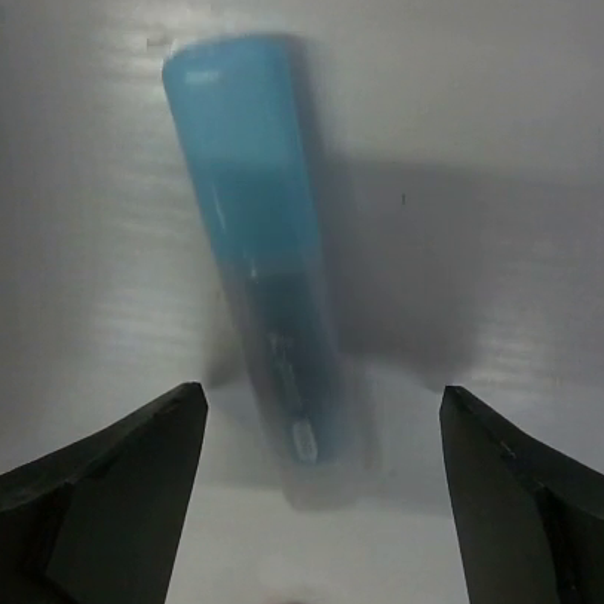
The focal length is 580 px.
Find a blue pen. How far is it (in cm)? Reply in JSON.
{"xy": [229, 88], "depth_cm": 10.6}
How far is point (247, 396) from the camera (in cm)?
15.6
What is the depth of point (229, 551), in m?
0.183
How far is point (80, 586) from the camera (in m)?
0.082
